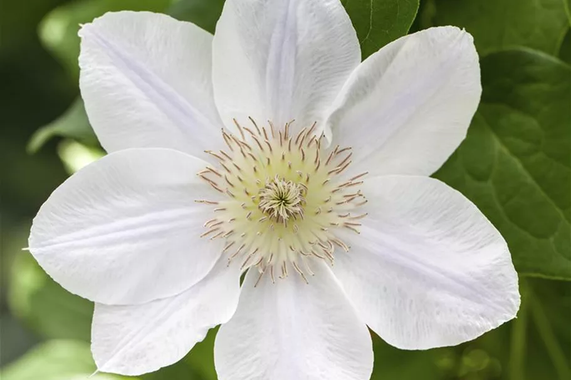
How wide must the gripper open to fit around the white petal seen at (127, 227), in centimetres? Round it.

4 cm

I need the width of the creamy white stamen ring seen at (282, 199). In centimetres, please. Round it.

5 cm

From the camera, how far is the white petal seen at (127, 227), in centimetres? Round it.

29 cm

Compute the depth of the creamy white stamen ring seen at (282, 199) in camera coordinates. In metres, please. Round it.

0.30 m

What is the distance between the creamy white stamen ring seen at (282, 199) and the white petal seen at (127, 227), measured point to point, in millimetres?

43 mm

